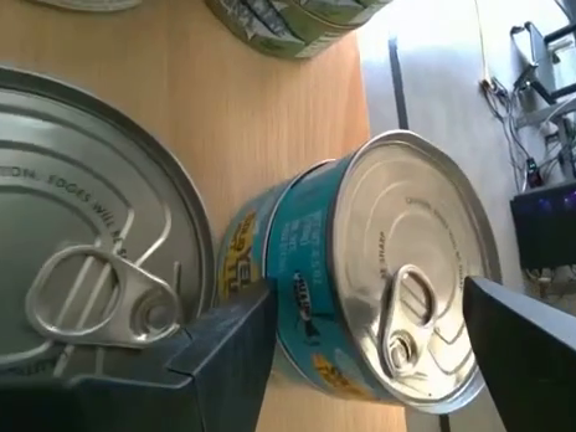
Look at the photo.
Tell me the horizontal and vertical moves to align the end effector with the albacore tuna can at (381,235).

0.2cm to the right and 1.4cm up

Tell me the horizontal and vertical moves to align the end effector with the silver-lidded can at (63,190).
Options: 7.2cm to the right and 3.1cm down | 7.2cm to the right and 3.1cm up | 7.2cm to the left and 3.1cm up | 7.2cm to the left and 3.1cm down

7.2cm to the left and 3.1cm up

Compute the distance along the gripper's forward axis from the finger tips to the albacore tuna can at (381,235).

0.8cm

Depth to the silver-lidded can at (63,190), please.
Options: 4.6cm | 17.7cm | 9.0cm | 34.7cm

9.0cm

